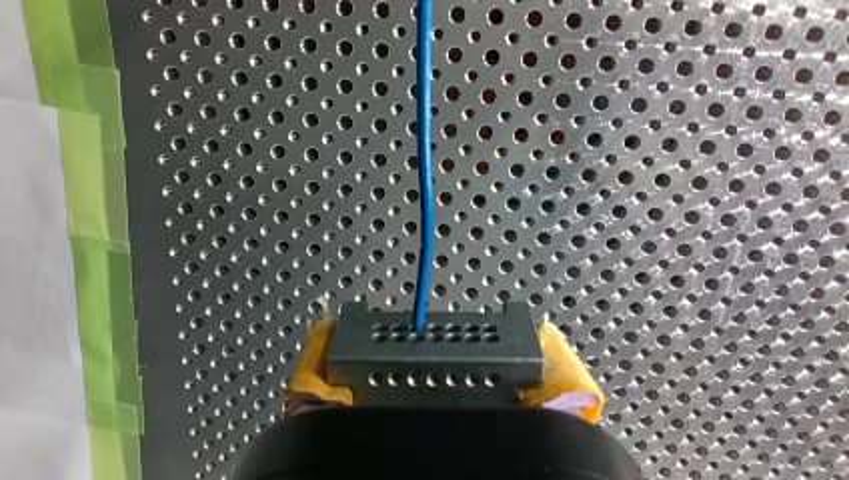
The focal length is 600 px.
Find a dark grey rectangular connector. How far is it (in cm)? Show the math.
Position in the image: (463, 365)
Edge pixels: (331, 354), (541, 354)
Size in the image = 541 - 331 = 210 px
True size ≈ 4.0 cm
Distance from the camera = focal length * true size / size in the image = 600 * 4.0 / 210 = 11.4 cm
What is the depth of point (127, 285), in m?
0.40
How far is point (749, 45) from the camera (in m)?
0.31
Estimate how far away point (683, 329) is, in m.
0.37
